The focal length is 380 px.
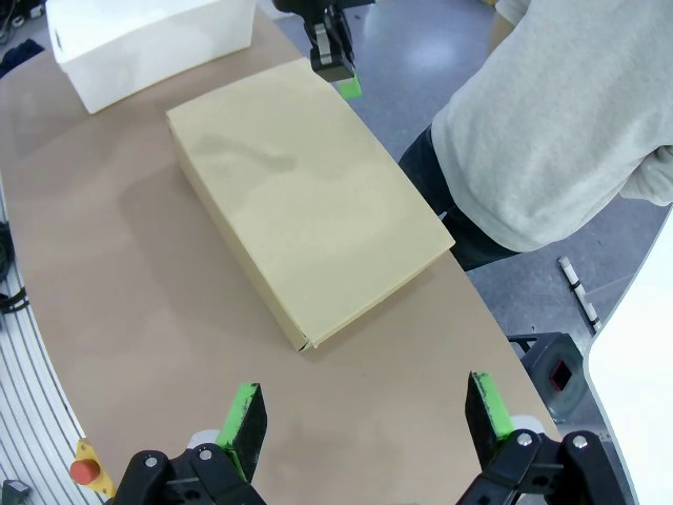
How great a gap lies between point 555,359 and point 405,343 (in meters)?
0.83

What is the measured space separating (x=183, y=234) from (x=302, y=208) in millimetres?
194

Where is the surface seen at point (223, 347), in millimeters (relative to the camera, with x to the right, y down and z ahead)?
(-127, 103, 459)

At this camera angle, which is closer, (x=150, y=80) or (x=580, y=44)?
(x=580, y=44)

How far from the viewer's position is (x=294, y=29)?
6.136ft

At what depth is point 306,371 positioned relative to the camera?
461 millimetres

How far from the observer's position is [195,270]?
1.588 feet

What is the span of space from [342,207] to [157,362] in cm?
29.8

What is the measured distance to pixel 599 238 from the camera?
1.63 metres

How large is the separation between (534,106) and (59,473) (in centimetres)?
91.7

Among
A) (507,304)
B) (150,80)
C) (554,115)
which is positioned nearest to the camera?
(554,115)

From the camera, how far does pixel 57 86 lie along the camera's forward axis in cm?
55.6

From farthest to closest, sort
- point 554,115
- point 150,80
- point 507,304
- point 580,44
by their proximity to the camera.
point 507,304, point 150,80, point 554,115, point 580,44

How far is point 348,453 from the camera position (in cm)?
43.6

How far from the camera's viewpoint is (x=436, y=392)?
18.43 inches

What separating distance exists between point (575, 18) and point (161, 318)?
651mm

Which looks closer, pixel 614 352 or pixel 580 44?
pixel 580 44

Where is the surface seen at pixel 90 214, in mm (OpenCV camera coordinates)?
(-346, -76, 491)

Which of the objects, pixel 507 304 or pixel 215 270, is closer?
pixel 215 270

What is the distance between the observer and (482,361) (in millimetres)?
486

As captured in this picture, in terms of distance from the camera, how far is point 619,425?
428 millimetres

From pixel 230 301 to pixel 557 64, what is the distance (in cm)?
52.9

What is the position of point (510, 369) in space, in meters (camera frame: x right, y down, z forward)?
(0.262, 0.148, 0.486)
